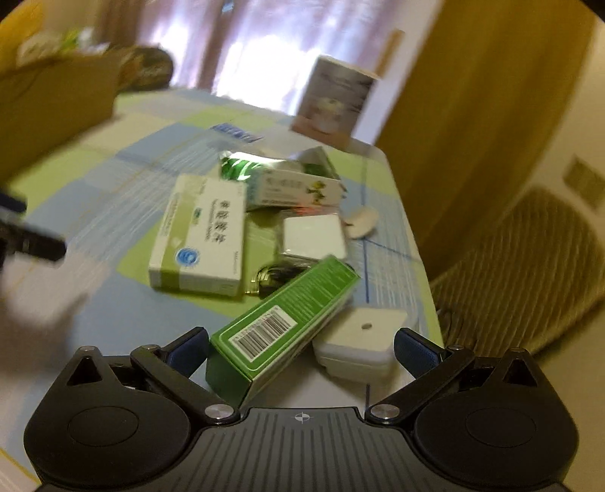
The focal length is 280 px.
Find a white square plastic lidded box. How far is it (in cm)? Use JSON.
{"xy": [359, 340], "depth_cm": 17.0}
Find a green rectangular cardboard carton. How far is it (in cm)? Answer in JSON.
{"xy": [282, 327], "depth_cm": 14.0}
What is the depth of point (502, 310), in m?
0.574
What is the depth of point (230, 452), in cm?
4.3
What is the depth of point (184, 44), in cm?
112.1
